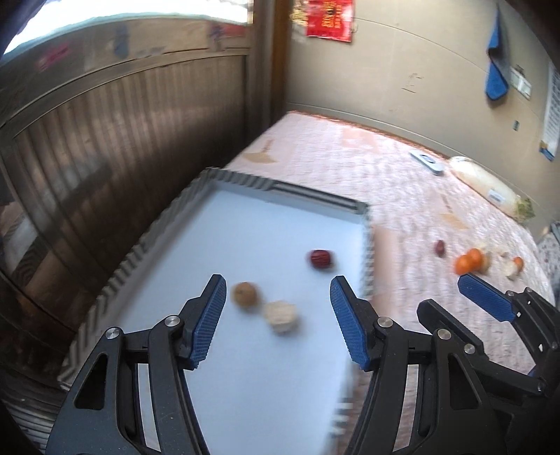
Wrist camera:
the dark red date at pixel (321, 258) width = 2.7 cm
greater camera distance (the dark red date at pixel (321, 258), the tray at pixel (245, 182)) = the tray
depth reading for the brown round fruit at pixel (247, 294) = 17.8 cm
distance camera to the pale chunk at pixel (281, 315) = 16.7 cm
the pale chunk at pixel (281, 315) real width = 2.8 cm
